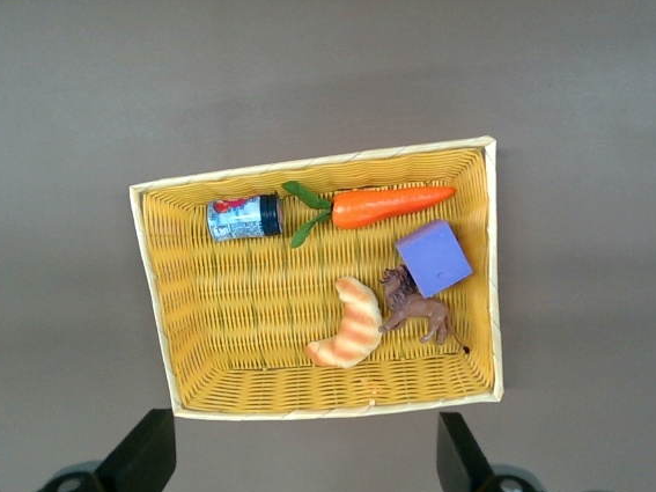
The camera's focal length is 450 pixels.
Q1. Is a yellow basket in the frame?
A1. yes

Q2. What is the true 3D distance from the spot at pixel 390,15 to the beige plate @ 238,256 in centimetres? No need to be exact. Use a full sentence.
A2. This image doesn't seem to have a beige plate in it.

Q3. Tell me the distance from the viewpoint to the spot at pixel 558,158. Give it in centimetres. No need to be exact. Tell me briefly.
A3. That's 51 cm.

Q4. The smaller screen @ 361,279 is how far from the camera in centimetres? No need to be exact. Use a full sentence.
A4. I don't see the smaller screen anywhere in the frame.

